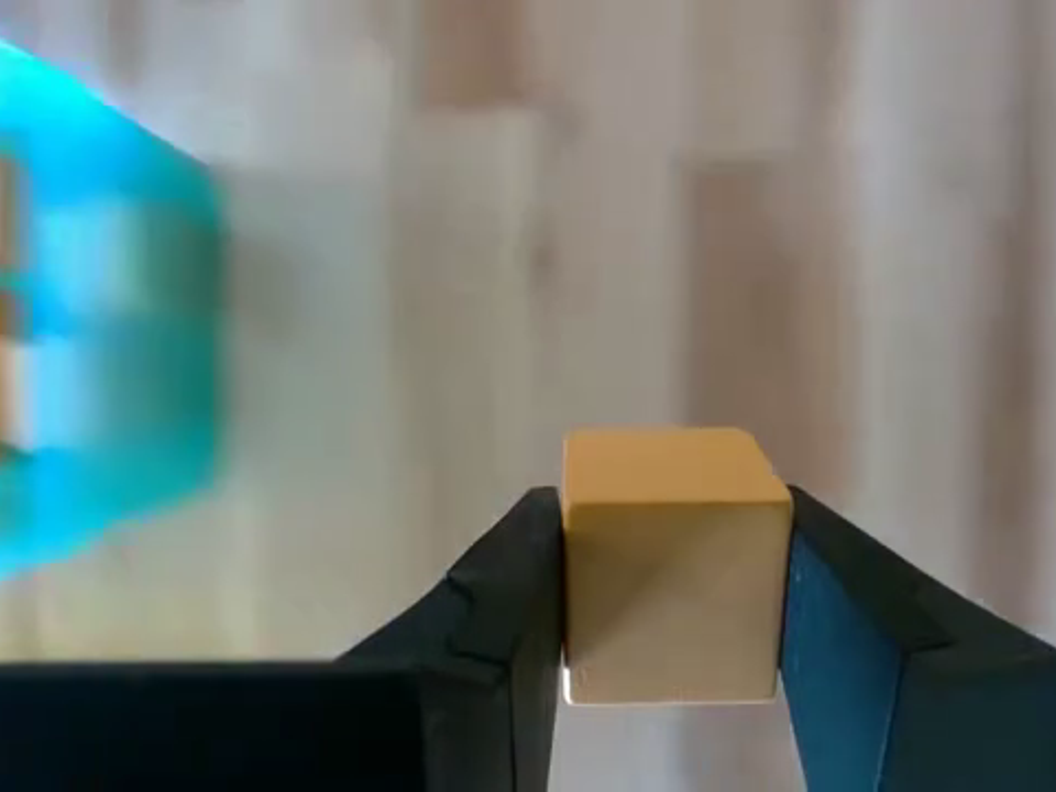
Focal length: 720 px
the small orange block - width (cm):
2.8
the small orange block camera range (cm):
8.5
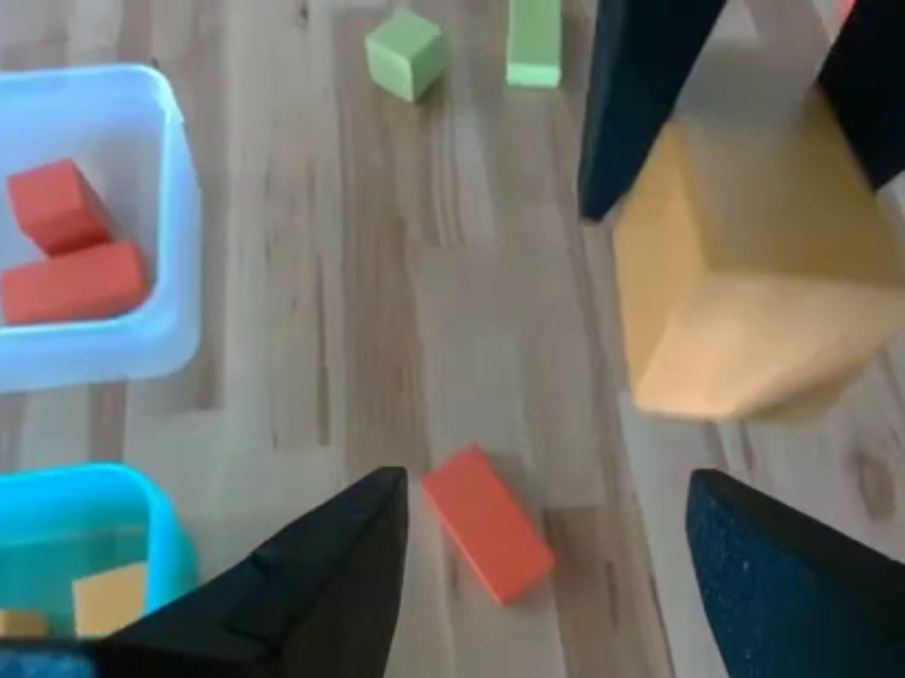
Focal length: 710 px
the red block - width (cm):
3.3
the red block camera range (cm):
28.8
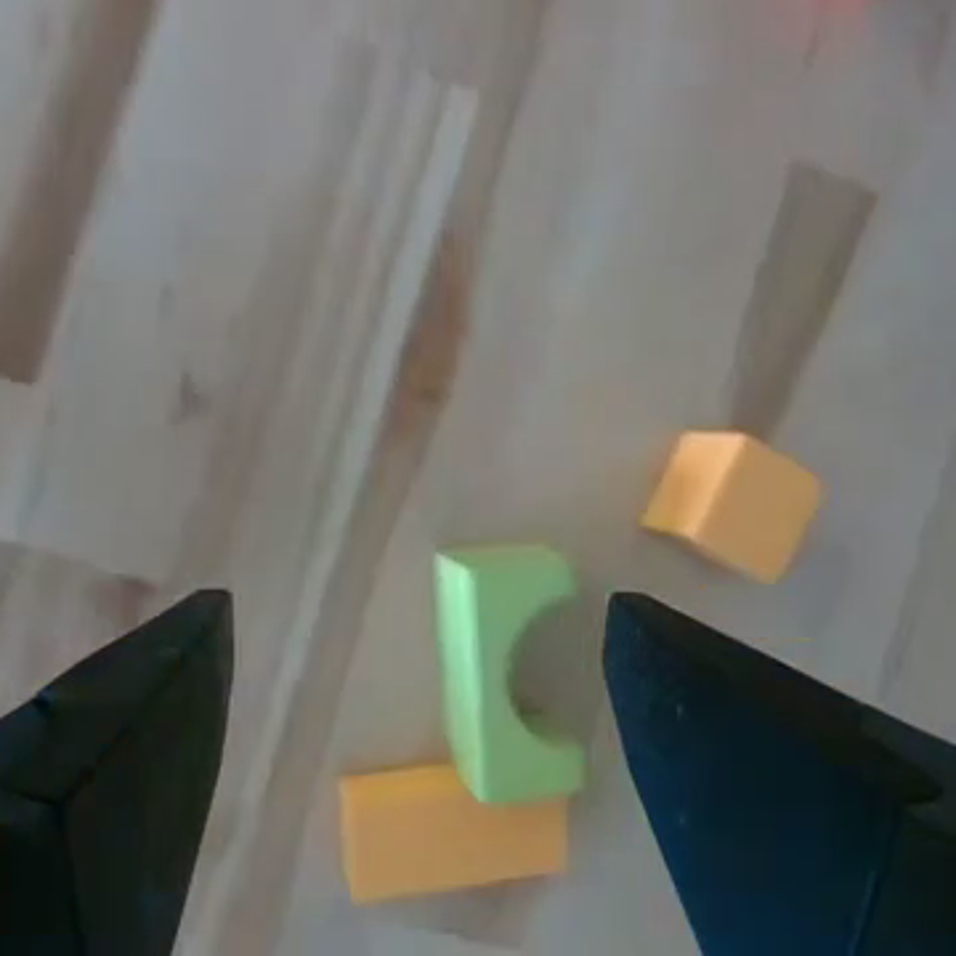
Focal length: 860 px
the orange block located at (455, 829) - width (cm):
3.4
the orange block located at (455, 829) camera range (cm):
23.2
